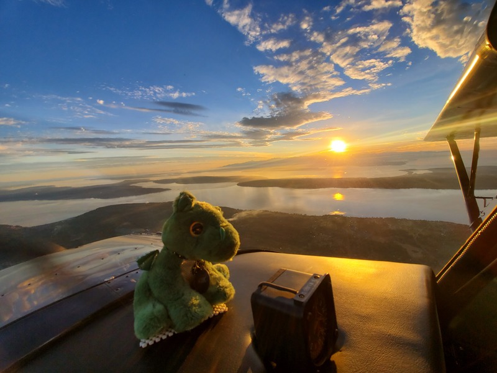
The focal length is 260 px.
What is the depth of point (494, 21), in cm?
15.5
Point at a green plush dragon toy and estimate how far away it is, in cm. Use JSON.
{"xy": [181, 286], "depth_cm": 28.4}
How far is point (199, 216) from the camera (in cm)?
27.5
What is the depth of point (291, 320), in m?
0.215
